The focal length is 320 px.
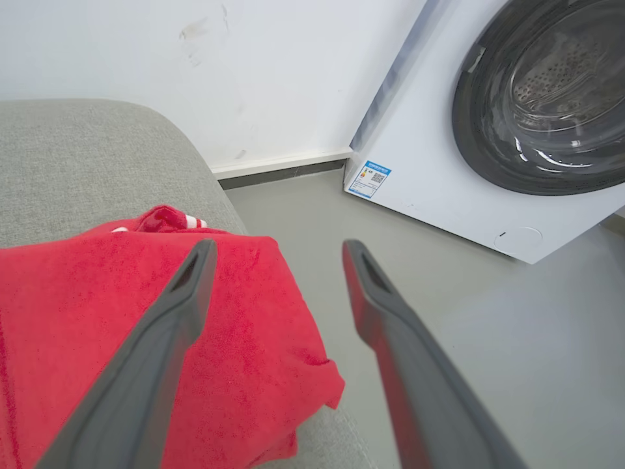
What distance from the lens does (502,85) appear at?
652 mm

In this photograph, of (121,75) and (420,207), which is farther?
(420,207)

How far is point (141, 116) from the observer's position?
337 millimetres

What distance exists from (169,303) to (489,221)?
38.66 inches

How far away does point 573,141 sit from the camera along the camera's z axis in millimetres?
724

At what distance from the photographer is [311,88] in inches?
27.15

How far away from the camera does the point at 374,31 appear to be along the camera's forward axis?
2.215 ft

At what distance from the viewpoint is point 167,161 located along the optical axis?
297mm

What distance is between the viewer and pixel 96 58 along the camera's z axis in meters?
0.408

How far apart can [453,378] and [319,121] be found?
78.2cm

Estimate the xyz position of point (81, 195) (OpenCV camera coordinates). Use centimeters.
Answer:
(-17.7, -3.0, 22.3)

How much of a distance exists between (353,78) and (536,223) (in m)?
0.612

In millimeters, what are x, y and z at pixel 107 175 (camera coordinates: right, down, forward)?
(-172, -50, 248)

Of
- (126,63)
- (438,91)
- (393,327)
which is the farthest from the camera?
(438,91)

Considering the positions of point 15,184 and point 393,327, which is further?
point 15,184

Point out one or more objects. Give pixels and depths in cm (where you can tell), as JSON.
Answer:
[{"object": "floor", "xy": [510, 338]}, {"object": "washing machine", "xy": [431, 189], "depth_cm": 86.9}]

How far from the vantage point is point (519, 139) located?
722 millimetres

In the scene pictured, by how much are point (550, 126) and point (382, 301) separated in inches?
33.17
